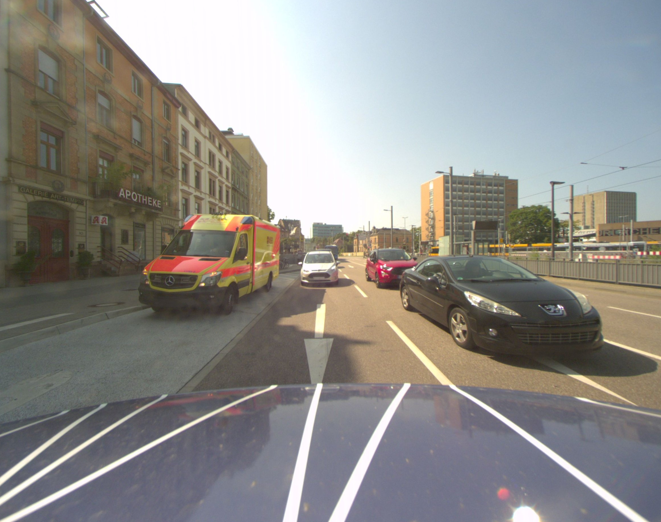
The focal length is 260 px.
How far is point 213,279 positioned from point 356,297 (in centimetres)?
515

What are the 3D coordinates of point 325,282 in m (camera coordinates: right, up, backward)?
(-0.21, -0.99, -11.67)

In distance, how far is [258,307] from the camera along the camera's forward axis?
25.9ft

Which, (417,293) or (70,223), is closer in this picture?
(417,293)

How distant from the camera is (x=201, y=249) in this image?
296 inches

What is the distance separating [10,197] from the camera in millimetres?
10311

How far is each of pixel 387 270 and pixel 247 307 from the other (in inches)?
208

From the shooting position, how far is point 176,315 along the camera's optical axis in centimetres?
535

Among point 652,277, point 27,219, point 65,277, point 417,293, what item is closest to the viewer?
point 417,293

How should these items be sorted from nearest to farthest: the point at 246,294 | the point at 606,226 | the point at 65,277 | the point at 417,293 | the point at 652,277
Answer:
1. the point at 417,293
2. the point at 246,294
3. the point at 652,277
4. the point at 65,277
5. the point at 606,226

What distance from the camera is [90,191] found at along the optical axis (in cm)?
1416

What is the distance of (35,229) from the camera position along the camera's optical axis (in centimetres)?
1158

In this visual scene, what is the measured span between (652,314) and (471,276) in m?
5.72

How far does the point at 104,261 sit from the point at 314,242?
190ft

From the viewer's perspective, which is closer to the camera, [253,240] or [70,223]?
[253,240]

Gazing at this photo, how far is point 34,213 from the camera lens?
11491mm

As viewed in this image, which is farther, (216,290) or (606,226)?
(606,226)

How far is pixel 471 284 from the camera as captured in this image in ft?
17.7

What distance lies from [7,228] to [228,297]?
12084 millimetres

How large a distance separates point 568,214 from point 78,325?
32018 mm

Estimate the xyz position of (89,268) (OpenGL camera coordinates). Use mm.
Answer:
(-13110, -406, -13564)

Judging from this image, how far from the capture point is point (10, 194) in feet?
33.8

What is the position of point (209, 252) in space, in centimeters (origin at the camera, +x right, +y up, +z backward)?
(-362, 27, -762)
